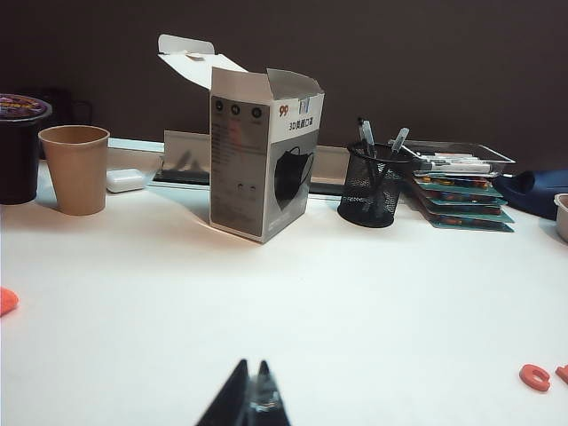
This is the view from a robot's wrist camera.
The along-axis distance from the fingertips to the orange cloth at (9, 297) works out to 191 millimetres.
Laterally, the orange cloth lies away from the gripper tips by 225 millimetres to the left.
